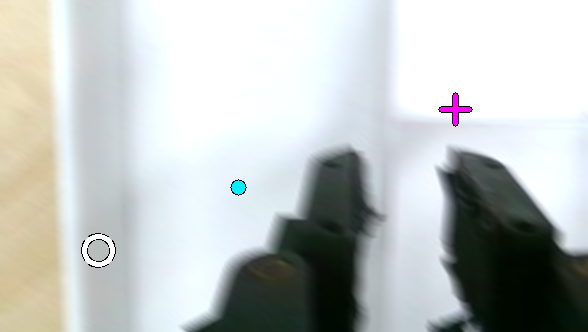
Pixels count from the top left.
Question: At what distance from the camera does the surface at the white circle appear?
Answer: In this image, the depth of the surface at the white circle is roughly 13.7 centimetres.

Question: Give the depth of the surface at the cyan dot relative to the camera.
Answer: The surface at the cyan dot appears at a camera distance of 14.9 centimetres.

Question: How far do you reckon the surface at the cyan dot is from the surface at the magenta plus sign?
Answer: From the surface at the cyan dot to the surface at the magenta plus sign it is 6.7 centimetres.

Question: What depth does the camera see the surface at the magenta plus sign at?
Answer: From where the picture was taken, the surface at the magenta plus sign is about 14.0 centimetres away.

